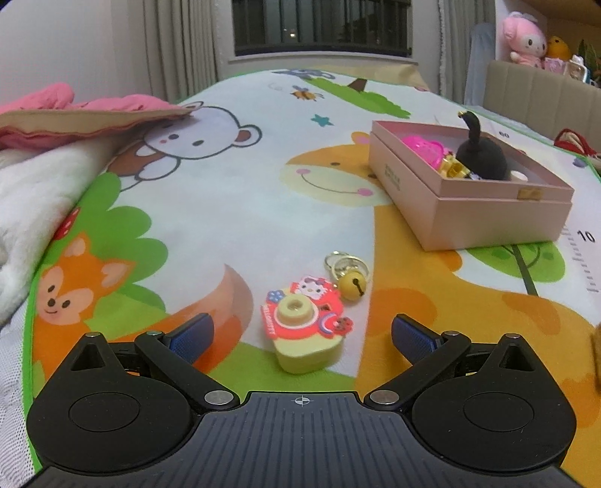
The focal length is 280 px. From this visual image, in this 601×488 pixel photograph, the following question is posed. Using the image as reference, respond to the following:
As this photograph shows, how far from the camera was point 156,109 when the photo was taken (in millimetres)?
380

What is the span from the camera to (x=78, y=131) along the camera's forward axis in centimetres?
27.0

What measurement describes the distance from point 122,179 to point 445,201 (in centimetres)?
35.6

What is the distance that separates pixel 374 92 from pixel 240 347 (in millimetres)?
741

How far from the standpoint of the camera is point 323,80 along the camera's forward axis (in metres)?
0.629

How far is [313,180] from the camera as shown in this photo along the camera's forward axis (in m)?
0.332

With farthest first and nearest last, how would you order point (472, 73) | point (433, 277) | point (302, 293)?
point (472, 73) → point (433, 277) → point (302, 293)

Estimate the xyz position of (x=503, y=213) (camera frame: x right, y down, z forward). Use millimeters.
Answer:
(177, -30, 200)

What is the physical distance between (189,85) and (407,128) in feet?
5.912

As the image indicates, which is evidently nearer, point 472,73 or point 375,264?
point 375,264

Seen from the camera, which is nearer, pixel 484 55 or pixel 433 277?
pixel 433 277

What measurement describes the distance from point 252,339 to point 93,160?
1.156ft

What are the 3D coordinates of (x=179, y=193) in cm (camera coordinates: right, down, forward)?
(-14.3, -6.4, 30.0)

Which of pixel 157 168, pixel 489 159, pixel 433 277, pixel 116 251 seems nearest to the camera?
pixel 433 277

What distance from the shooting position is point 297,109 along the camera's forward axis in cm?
50.4

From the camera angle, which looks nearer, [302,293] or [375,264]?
[302,293]

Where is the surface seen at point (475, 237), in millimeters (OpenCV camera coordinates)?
(153, -9, 214)

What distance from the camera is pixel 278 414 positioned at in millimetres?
57

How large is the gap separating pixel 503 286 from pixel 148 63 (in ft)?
7.102

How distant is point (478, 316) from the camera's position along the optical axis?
6.28 inches

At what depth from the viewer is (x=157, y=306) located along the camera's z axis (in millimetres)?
182

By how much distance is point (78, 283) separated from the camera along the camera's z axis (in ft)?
0.622

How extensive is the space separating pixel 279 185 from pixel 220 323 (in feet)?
0.645
